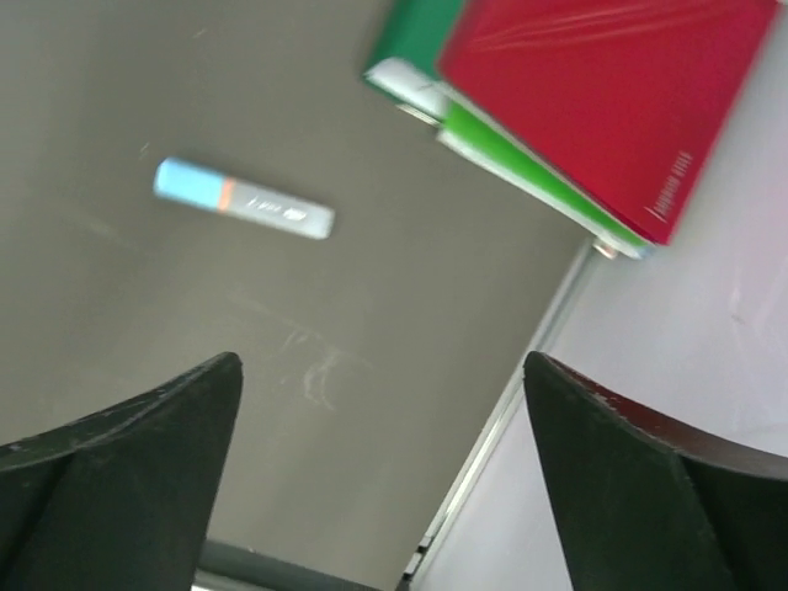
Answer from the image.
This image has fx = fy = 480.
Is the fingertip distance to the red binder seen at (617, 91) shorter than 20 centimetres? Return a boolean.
false
